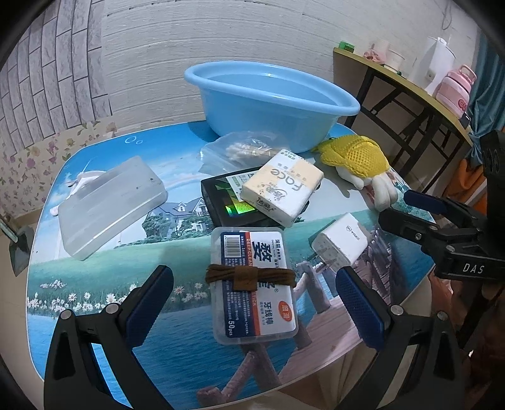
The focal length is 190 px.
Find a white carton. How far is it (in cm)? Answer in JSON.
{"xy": [279, 190], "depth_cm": 14.8}
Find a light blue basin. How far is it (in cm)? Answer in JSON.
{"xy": [244, 96], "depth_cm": 15.3}
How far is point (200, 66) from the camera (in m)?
0.234
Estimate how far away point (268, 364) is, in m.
0.103
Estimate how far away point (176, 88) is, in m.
0.550
